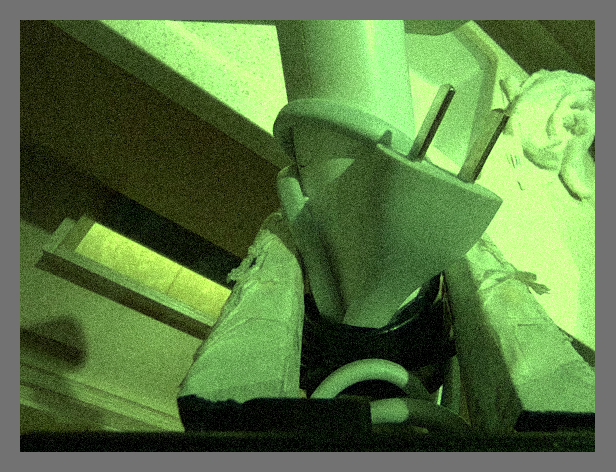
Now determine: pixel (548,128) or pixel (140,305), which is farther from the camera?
pixel (140,305)
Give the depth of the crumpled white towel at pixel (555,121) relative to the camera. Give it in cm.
approximately 51.9 cm
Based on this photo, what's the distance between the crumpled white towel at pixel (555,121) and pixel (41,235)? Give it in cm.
approximately 87.0 cm
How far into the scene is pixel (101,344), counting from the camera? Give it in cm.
approximately 72.6 cm
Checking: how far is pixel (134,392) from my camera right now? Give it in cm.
approximately 72.7 cm
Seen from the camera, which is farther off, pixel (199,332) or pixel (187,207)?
pixel (199,332)
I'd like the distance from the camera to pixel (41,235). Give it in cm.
approximately 73.2 cm
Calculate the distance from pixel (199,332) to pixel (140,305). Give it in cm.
approximately 12.1 cm
